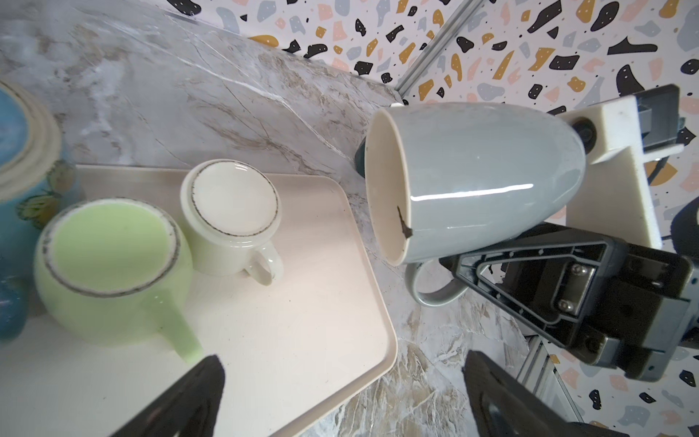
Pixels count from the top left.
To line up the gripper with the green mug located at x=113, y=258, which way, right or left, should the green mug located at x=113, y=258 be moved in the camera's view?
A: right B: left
A
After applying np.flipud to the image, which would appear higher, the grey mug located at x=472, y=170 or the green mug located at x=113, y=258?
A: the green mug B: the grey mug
A
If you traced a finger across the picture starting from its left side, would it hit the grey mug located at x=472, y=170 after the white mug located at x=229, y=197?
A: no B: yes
B
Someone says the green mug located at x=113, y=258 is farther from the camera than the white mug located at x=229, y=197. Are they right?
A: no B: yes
A
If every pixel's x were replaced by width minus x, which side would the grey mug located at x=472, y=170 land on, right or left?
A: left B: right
A
